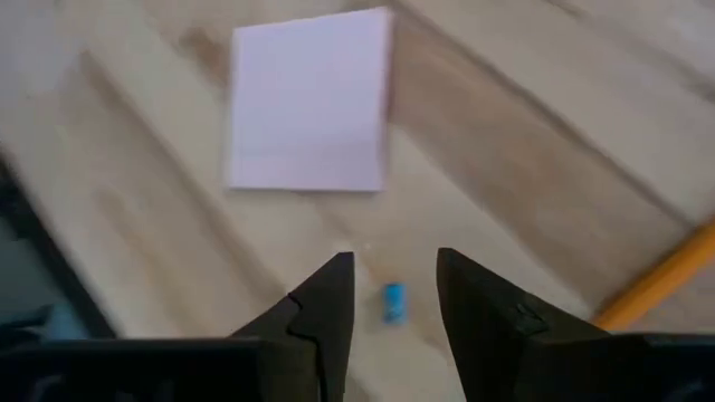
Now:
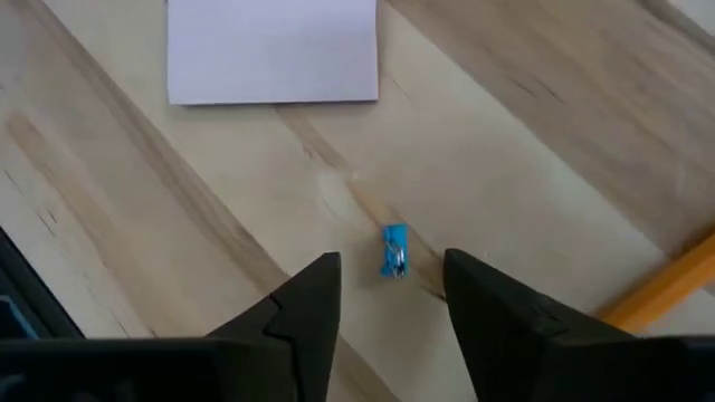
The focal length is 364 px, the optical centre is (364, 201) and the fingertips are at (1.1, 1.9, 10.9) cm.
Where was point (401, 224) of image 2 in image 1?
[399, 283]
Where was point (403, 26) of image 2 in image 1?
[403, 139]
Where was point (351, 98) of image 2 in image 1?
[360, 188]
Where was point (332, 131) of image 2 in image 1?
[347, 212]
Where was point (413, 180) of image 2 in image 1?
[407, 251]
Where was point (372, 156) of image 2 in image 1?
[377, 232]
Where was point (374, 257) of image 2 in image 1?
[378, 310]
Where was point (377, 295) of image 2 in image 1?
[380, 339]
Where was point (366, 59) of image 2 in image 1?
[373, 161]
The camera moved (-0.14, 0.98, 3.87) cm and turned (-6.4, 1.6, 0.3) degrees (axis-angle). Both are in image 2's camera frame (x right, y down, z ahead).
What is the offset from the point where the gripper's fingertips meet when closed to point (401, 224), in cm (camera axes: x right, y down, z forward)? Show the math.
Same point in image 1: (399, 283)
Lens distortion: small
With the camera's turn undone = (399, 283) rotated by (6.4, -1.6, -0.3) degrees = (389, 241)
Disparity in y = 241 - 224 = 17 px
Pixels from centre = 241 - 201 = 40 px
Depth = (focal length · move down - pixels from centre · move ahead) / disparity = (364 · 0.98 - 40 · 3.87) / 17 = (356.72 - 154.8) / 17 = 201.92 / 17 = 11.9 cm
Right of the camera = (x - centre x) · depth / focal length = (401 - 364) · 11.9 / 364 = 1.2 cm
Down from the camera = (y - centre y) · depth / focal length = (224 - 201) · 11.9 / 364 = 0.8 cm
From the fingertips = (right, down, depth) - fingertips = (1.2, 0.8, 11.9) - (1.1, 1.9, 10.9) = (0.1, -1.1, 1.0) cm
If I closed now, would that point be between the fingertips? maybe
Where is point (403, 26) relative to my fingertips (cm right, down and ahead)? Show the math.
Same point in image 1: (403, 139)
Lens distortion: small
With the camera's turn undone = (403, 139) rotated by (6.4, -1.6, -0.3) degrees = (393, 96)
Disparity in y = 96 - 26 = 70 px
Pixels from centre = 96 - 201 = -105 px
Depth = (focal length · move down - pixels from centre · move ahead) / disparity = (364 · 0.98 - (-105) · 3.87) / 70 = (356.72 - (-406.35)) / 70 = 763.07 / 70 = 10.9 cm
Right of the camera = (x - centre x) · depth / focal length = (403 - 364) · 10.9 / 364 = 1.2 cm
Down from the camera = (y - centre y) · depth / focal length = (26 - 201) · 10.9 / 364 = -5.2 cm
From the fingertips = (right, down, depth) - fingertips = (1.2, -5.2, 10.9) - (1.1, 1.9, 10.9) = (0.1, -7.1, 0.0) cm
If I closed now, would that point be between the fingertips? no
